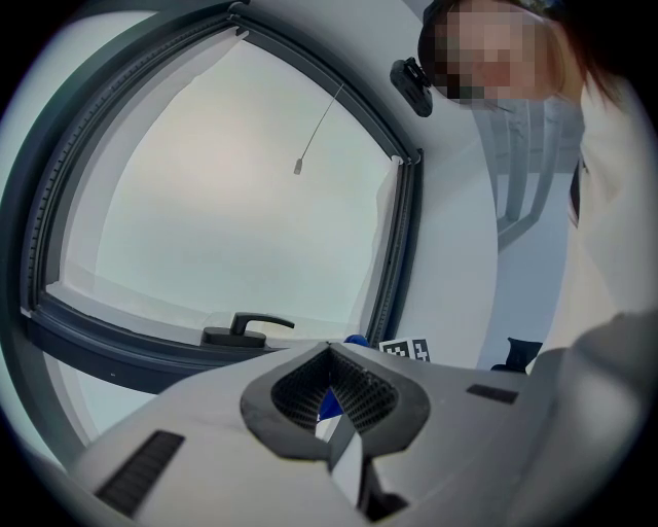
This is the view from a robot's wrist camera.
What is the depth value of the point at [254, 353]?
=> around 24.5 centimetres
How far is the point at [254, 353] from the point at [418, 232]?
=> around 58.4 centimetres
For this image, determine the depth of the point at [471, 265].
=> around 34.2 centimetres
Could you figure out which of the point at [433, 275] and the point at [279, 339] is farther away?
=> the point at [433, 275]
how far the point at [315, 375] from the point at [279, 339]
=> around 28.4 centimetres
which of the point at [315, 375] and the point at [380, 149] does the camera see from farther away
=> the point at [380, 149]
